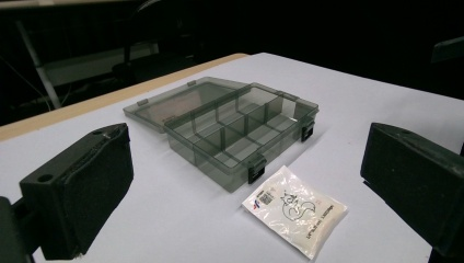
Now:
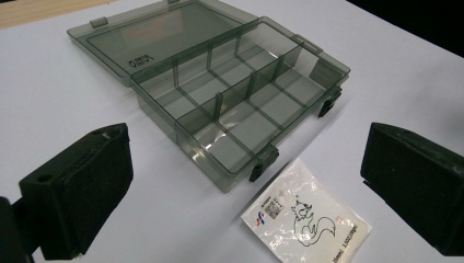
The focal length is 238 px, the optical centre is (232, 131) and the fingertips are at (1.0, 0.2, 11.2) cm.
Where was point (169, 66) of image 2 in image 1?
[189, 118]
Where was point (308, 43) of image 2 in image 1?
[286, 94]
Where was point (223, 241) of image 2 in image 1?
[230, 222]
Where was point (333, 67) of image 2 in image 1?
[305, 106]
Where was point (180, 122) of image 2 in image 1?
[196, 144]
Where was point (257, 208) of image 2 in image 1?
[253, 198]
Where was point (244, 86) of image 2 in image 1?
[241, 125]
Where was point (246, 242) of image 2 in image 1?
[247, 222]
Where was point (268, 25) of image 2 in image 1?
[258, 88]
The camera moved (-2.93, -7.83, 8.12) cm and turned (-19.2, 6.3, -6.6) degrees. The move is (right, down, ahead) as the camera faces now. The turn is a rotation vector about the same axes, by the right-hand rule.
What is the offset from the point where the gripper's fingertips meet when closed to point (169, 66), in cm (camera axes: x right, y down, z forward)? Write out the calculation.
Same point in image 1: (189, 118)
Lens distortion: small
With the camera's turn undone = (189, 118) rotated by (19.2, -6.3, 6.6) degrees = (163, 24)
Parallax in y = 24 - 66 = -42 px
Pixels from centre = 24 - 131 = -107 px
Depth = (focal length * move down - pixels from centre * move ahead) / parallax = (238 * (-7.83) - (-107) * 8.12) / (-42) = (-1863.54 - (-868.84)) / (-42) = -994.7 / (-42) = 23.7 cm
Right of the camera = (x - centre x) * depth / focal length = (169 - 232) * 23.7 / 238 = -6.3 cm
Down from the camera = (y - centre y) * depth / focal length = (66 - 131) * 23.7 / 238 = -6.5 cm
Offset = (right, down, depth) - fingertips = (-6.3, -6.5, 23.7) - (1.0, 0.2, 11.2) = (-7.3, -6.7, 12.5) cm
If I closed now, would that point be between the fingertips? no
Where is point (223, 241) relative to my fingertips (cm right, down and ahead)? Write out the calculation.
Same point in image 1: (230, 222)
Lens distortion: small
With the camera's turn undone = (230, 222) rotated by (19.2, -6.3, 6.6) degrees = (199, 136)
Parallax in y = 136 - 241 = -105 px
Pixels from centre = 136 - 131 = 5 px
Depth = (focal length * move down - pixels from centre * move ahead) / parallax = (238 * (-7.83) - 5 * 8.12) / (-105) = (-1863.54 - 40.6) / (-105) = -1904.14 / (-105) = 18.1 cm
Right of the camera = (x - centre x) * depth / focal length = (223 - 232) * 18.1 / 238 = -0.7 cm
Down from the camera = (y - centre y) * depth / focal length = (241 - 131) * 18.1 / 238 = 8.4 cm
Offset = (right, down, depth) - fingertips = (-0.7, 8.4, 18.1) - (1.0, 0.2, 11.2) = (-1.7, 8.2, 6.9) cm
If I closed now, would that point be between the fingertips? no
